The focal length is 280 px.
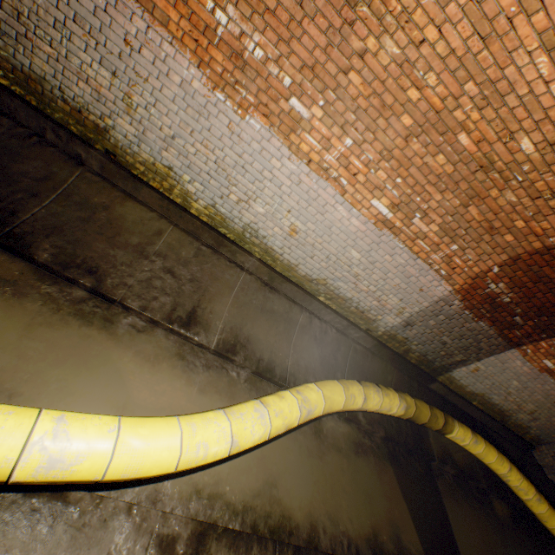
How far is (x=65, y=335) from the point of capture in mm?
2756

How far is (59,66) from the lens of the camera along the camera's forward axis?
3043 millimetres

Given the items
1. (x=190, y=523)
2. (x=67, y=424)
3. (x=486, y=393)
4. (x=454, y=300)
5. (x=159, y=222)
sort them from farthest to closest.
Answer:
(x=486, y=393), (x=454, y=300), (x=159, y=222), (x=190, y=523), (x=67, y=424)

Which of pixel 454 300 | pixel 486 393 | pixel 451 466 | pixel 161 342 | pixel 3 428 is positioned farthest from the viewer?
pixel 486 393

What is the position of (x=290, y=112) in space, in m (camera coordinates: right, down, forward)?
(0.14, -1.85, 3.10)

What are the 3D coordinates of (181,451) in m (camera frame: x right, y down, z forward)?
(-0.74, 1.35, 2.16)

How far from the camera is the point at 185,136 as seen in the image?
133 inches

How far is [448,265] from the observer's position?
165 inches

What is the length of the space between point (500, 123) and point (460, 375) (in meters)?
5.20

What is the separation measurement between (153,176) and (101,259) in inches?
51.1

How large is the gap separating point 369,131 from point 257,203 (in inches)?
63.9

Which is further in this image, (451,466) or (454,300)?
(451,466)

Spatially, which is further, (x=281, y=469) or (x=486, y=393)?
(x=486, y=393)

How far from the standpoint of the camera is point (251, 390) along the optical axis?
3750mm

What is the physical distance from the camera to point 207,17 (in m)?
2.66

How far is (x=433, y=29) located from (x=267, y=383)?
4.23 meters

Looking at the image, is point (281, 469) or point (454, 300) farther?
point (454, 300)

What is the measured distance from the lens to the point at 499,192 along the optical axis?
3.27m

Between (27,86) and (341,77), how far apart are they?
3.55 m

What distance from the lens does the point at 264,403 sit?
2922mm

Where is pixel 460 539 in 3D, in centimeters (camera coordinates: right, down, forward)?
(304, 438, 463)

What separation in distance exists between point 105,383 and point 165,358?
25.8 inches

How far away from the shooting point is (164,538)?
2.24 meters
